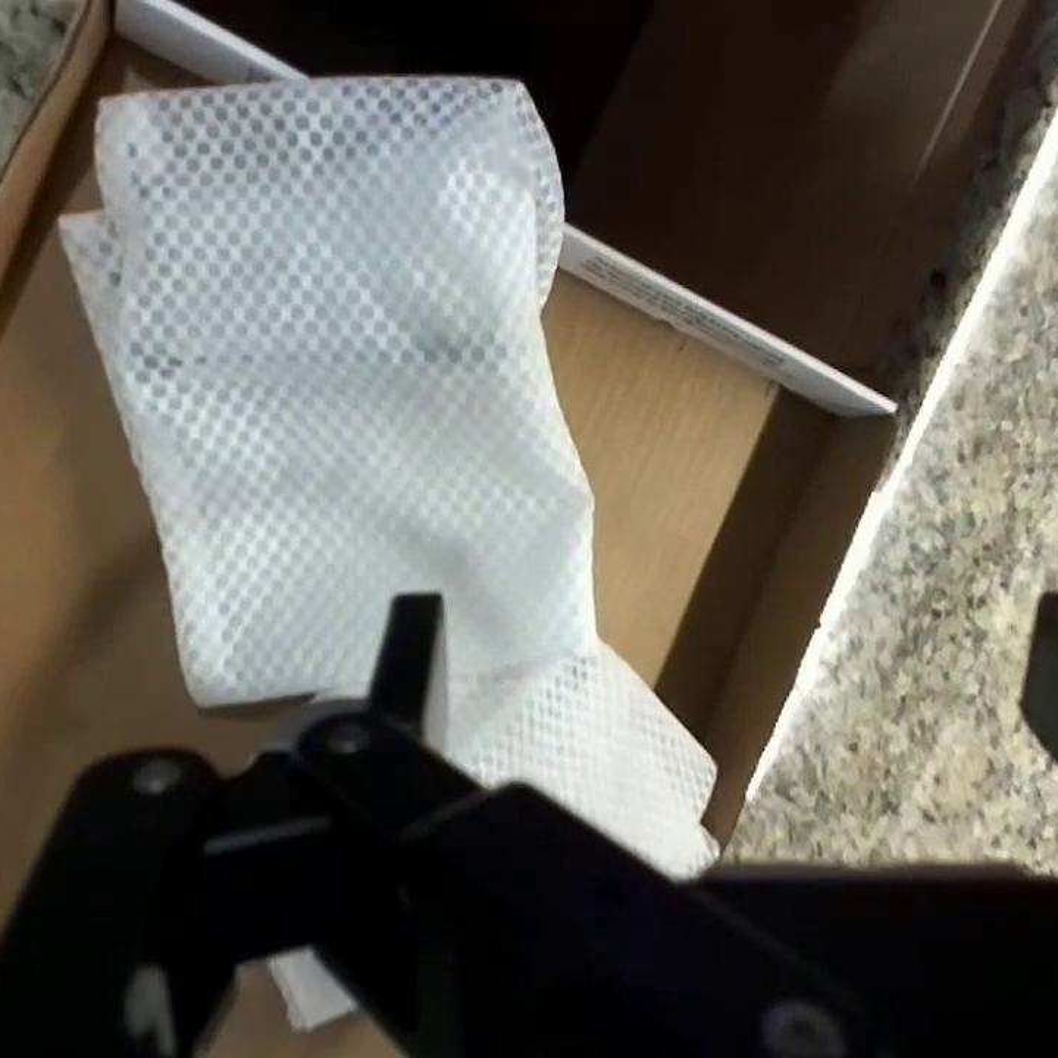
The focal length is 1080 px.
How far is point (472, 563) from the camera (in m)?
0.38
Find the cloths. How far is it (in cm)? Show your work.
Location: (344, 369)
Endpoints: (162, 547), (572, 440)
Size in pixels = sqrt((572 - 162)^2 + (547 - 440)^2) = 424 px
True size ≈ 14.1 cm
Depth = focal length * true size / size in pixels = 1080 * 14.1 / 424 = 35.9 cm
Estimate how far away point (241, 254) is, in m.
0.34
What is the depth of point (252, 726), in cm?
40.3
